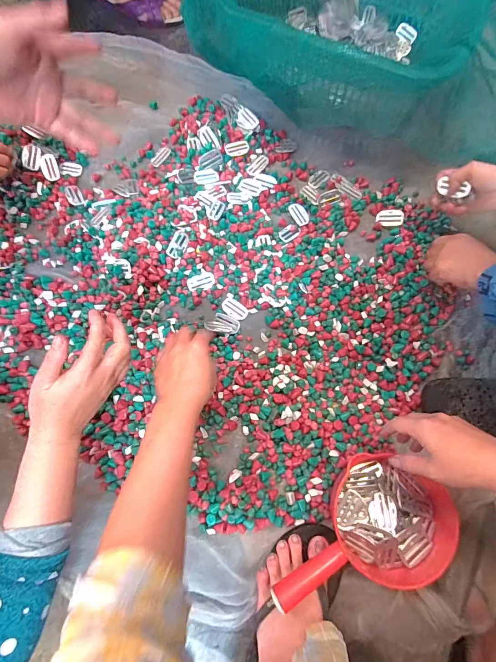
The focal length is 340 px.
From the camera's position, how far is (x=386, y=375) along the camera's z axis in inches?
21.53

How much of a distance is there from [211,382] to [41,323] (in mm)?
332

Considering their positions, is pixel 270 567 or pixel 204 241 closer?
pixel 270 567

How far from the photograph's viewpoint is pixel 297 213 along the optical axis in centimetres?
62.5

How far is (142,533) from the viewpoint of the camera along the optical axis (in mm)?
297

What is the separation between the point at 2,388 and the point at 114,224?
31.9 centimetres

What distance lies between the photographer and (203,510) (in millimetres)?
481

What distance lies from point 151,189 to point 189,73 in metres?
0.283

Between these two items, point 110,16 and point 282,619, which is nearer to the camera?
point 282,619

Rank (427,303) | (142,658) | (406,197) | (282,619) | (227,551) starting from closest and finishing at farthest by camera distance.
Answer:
1. (142,658)
2. (282,619)
3. (227,551)
4. (427,303)
5. (406,197)

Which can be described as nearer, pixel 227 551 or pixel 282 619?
pixel 282 619

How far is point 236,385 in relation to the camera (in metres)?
0.534

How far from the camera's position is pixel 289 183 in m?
0.658

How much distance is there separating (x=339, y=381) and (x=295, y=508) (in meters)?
0.197

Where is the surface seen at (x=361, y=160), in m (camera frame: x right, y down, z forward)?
(0.226, -0.340, 0.682)

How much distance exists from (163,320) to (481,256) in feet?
1.653

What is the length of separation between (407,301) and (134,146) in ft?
1.936

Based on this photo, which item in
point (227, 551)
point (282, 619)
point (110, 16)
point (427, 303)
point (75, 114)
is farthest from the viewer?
point (110, 16)

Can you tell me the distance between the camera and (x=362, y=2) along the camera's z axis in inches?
27.97

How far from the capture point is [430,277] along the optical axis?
56.2cm

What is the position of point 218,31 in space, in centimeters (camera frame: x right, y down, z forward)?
(-5.0, -50.7, 57.8)

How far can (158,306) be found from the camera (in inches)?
23.01

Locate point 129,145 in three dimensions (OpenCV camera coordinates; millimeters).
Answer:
(-232, -366, 671)
